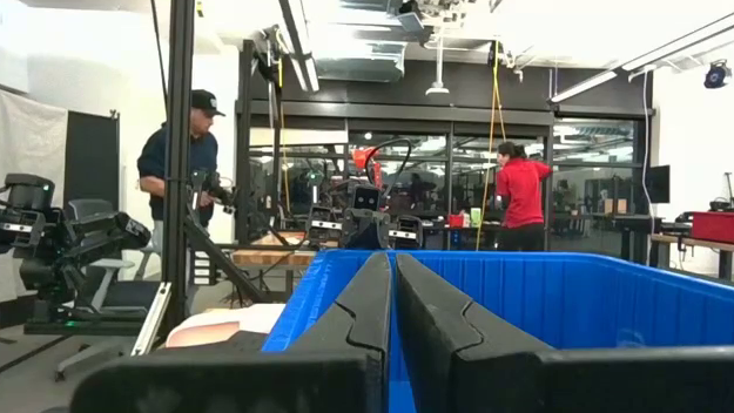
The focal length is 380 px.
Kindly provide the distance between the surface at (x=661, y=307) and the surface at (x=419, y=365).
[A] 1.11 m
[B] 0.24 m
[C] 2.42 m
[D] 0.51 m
D
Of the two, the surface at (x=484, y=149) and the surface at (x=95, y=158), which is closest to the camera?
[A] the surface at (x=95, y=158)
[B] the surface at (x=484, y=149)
A
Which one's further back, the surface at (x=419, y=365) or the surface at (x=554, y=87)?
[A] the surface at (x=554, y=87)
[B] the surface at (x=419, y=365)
A
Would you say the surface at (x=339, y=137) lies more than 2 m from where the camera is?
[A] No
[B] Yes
B
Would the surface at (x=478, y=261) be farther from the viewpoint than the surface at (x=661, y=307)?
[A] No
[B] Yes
B
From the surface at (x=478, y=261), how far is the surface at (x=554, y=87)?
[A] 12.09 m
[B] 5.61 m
B
